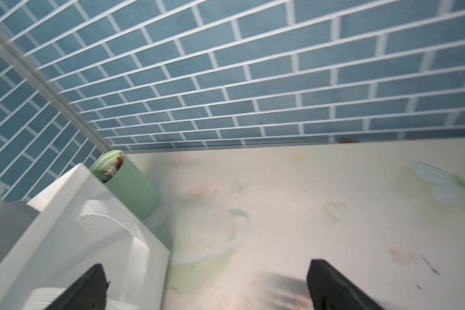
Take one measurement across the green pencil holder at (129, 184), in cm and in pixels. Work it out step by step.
True size ~ 18.9 cm
Opposite edges: (101, 156), (154, 209)
Apparent size = sqrt((154 - 101)**2 + (209 - 156)**2) = 75 px
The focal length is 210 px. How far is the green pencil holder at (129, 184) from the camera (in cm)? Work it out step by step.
Depth = focal length * true size / apparent size = 210 * 18.9 / 75 = 52.9 cm
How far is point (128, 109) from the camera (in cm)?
66.4
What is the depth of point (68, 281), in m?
0.261
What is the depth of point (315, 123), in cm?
48.5
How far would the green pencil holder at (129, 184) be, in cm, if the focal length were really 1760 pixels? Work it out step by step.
Depth = focal length * true size / apparent size = 1760 * 18.9 / 75 = 443.5 cm
